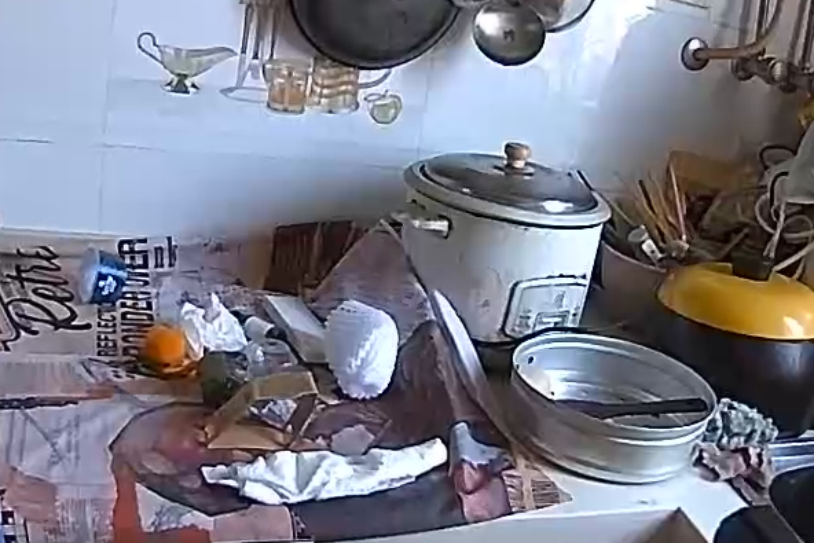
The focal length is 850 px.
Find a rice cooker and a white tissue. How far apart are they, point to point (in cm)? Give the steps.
Rice cooker: pixel (497, 228), depth ≈ 91.1 cm
White tissue: pixel (359, 334), depth ≈ 87.6 cm
Gap in the image plane ≈ 18.6 cm
Depth gap = 91.1 − 87.6 = 3.5 cm
Distance = √(gap in the image plane² + depth gap²) = √(18.6² + 3.5²) = 18.9 cm
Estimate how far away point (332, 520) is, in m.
0.687
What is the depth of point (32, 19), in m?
1.006
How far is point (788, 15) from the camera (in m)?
1.185
